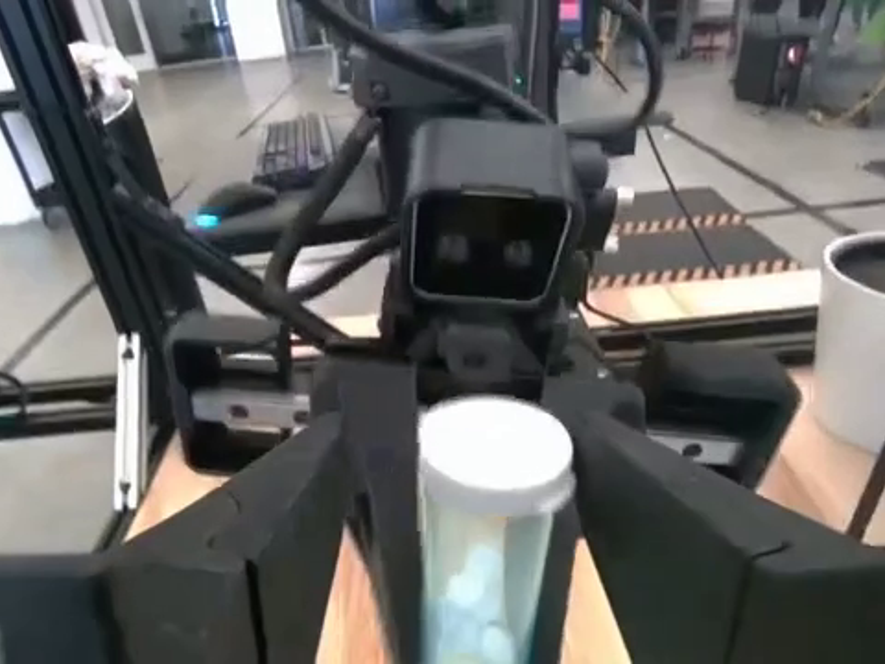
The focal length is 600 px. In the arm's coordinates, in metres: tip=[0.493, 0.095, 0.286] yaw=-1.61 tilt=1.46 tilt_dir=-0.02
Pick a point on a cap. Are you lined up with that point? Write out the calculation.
Cap: at (495, 443)
Where the gripper would land if lowered vertically: (464, 436)
Offset right in the image: about 0.004 m
Offset up in the image: about -0.007 m
Image right, in the arm's axes = (cos(yaw), sin(yaw)) = (cos(-1.61), sin(-1.61)) = (-0.039, -0.999)
Image up, in the arm's axes = (-sin(yaw), cos(yaw)) = (0.999, -0.039)
Move = offset right * image right + offset up * image up = 0.004 * (-0.039, -0.999) + (-0.007) * (0.999, -0.039) = (-0.007, -0.004) m
New position = tip + move = (0.493, 0.095) + (-0.007, -0.004) = (0.486, 0.091) m
Length of the move = sqrt((-0.007)^2 + (-0.004)^2) = 0.008 m
Lined up (within 0.02 m)? 0.008 < 0.02, so yes
